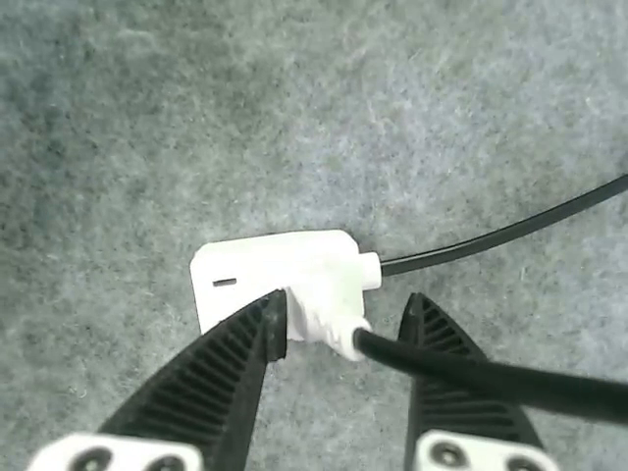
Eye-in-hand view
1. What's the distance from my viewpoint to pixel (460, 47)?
14 centimeters
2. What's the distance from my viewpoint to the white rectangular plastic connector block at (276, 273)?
14 centimeters
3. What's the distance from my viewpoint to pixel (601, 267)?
16 centimeters
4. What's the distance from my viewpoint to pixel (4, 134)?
13 centimeters
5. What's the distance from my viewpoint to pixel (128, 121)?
13 centimeters
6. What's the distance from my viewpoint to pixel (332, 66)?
14 centimeters
